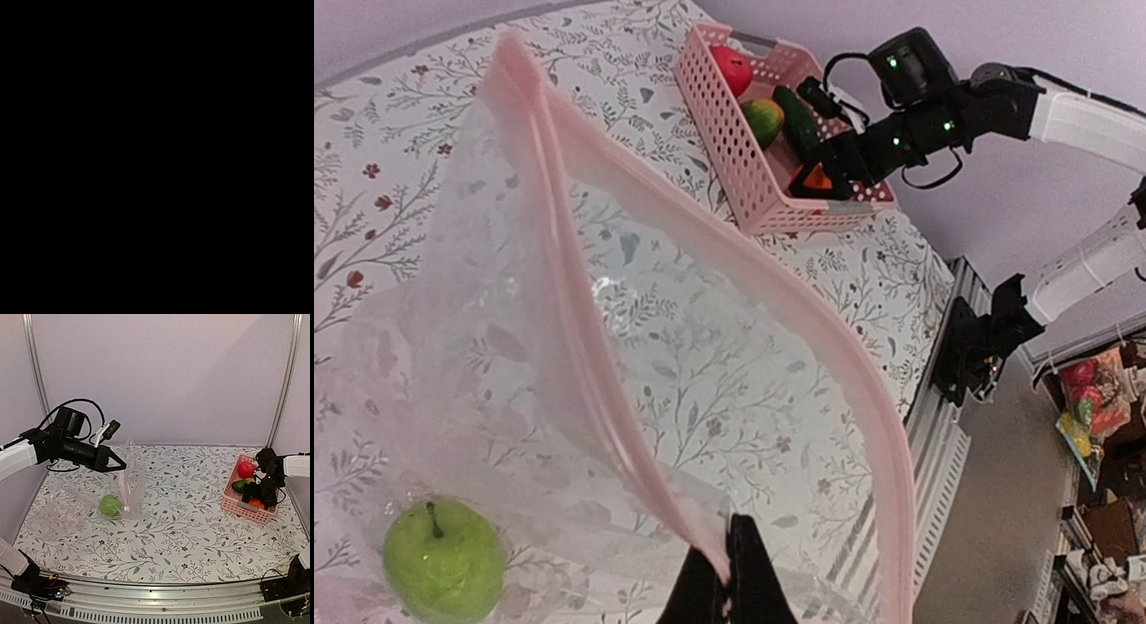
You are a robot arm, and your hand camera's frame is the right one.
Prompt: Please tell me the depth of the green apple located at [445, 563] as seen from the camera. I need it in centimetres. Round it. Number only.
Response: 18

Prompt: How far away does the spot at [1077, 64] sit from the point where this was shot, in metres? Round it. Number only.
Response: 0.44

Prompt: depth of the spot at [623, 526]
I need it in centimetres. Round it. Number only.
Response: 31

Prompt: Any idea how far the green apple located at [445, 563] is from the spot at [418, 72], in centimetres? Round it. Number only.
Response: 46

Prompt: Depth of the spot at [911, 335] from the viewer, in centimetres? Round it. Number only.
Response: 57

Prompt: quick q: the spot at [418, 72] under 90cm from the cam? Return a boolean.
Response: true

